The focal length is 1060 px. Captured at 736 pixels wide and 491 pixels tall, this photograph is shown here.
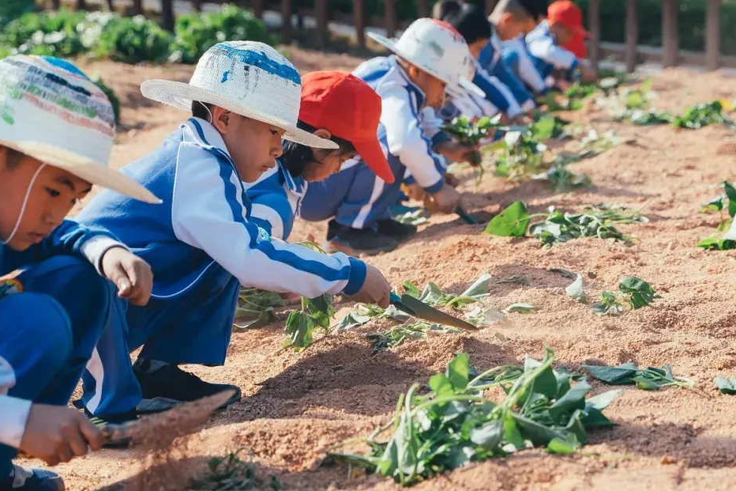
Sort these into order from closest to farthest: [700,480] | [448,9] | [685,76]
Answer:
[700,480] → [448,9] → [685,76]

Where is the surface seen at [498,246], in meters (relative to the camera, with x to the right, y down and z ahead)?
(0.55, 0.00, 4.48)

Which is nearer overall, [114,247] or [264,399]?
[114,247]

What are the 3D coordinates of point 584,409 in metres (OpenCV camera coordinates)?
(0.52, 0.39, 2.53)

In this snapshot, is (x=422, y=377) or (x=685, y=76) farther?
(x=685, y=76)

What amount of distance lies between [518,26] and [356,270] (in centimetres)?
604

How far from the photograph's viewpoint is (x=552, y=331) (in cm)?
339

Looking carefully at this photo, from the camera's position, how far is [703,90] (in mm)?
9468

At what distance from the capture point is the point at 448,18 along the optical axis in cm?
729

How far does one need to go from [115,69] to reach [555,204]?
5.77m

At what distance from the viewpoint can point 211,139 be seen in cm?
302

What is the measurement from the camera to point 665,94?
928cm

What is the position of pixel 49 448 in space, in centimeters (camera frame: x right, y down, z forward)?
(-62, 40, 206)

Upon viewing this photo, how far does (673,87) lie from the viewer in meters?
9.81

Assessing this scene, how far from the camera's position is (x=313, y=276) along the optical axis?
2927 millimetres

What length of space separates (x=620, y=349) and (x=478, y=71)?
4116 millimetres

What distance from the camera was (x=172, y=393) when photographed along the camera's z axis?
315cm

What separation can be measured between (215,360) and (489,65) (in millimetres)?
4922

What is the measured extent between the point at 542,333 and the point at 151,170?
1.33m

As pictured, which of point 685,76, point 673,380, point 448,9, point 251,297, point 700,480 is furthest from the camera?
point 685,76

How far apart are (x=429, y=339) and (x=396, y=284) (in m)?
0.87

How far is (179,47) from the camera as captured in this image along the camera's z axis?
10549mm

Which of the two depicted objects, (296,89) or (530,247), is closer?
(296,89)
